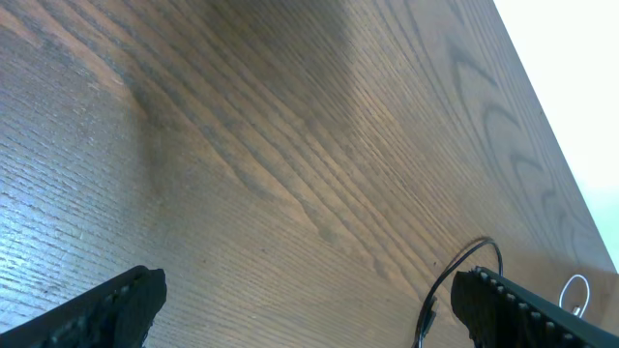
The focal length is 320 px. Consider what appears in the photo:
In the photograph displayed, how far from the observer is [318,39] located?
0.828ft

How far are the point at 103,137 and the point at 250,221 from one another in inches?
4.38

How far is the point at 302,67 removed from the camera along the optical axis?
24.7 cm

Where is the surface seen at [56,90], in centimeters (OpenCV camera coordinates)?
(-13.9, -4.6, 16.9)

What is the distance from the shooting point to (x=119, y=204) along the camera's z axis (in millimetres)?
191

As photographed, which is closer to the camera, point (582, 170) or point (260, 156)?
point (260, 156)

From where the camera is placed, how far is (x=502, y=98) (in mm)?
413

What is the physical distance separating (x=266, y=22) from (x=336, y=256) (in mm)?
204

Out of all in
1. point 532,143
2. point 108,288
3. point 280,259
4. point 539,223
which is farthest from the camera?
point 539,223

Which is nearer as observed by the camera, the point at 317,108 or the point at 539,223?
the point at 317,108

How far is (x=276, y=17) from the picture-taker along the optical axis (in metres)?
0.231

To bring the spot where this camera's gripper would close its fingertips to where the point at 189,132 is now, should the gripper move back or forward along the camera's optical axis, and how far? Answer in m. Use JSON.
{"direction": "forward", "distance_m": 0.113}

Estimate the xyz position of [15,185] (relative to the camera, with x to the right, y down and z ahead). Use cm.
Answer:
(-15.6, 0.6, 16.4)

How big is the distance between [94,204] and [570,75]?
544mm

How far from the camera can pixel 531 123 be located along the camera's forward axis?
46.5cm

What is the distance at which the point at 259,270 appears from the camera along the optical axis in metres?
0.249

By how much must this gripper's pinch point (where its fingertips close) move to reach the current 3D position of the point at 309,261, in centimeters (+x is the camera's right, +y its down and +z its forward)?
(0.0, 4.2, 18.0)

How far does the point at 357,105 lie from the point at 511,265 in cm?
39.7

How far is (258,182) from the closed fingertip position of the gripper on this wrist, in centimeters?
15.2

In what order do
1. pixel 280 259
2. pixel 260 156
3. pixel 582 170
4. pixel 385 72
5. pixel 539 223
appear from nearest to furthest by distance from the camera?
1. pixel 260 156
2. pixel 280 259
3. pixel 385 72
4. pixel 539 223
5. pixel 582 170

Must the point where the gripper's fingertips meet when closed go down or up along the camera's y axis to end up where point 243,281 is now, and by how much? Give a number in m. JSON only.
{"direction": "down", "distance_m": 0.049}

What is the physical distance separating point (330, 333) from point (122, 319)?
0.841 feet

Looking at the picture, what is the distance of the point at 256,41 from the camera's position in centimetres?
22.5

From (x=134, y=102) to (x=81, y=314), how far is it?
0.155 m

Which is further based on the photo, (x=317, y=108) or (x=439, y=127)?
(x=439, y=127)

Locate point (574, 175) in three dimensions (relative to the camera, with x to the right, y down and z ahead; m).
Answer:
(0.491, 0.002, 0.582)

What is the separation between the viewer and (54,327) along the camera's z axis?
0.060 m
